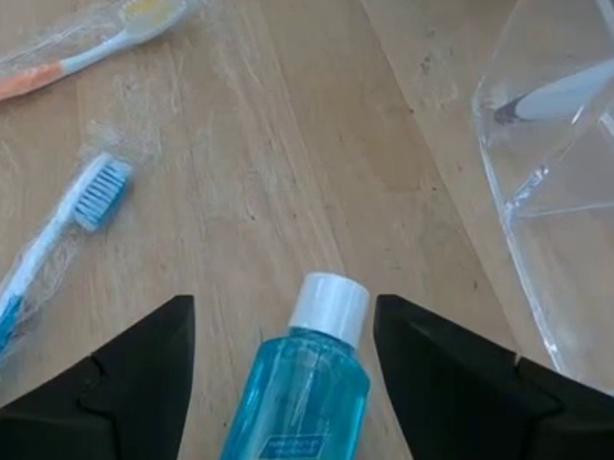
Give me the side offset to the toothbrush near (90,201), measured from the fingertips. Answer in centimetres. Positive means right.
-6.7
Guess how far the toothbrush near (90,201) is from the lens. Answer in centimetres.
18.8
